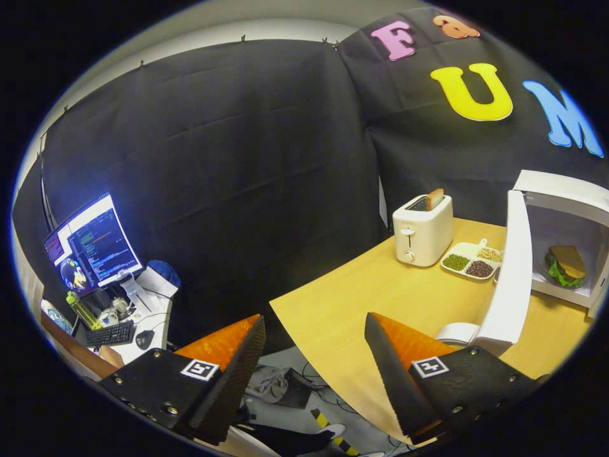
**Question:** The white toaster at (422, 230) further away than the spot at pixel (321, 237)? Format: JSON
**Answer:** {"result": false}

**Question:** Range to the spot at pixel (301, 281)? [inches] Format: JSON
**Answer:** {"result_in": 39.1}

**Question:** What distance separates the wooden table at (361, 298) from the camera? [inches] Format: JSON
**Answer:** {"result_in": 18.6}

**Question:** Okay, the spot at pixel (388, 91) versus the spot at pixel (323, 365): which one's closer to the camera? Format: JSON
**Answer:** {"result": "spot at pixel (323, 365)"}

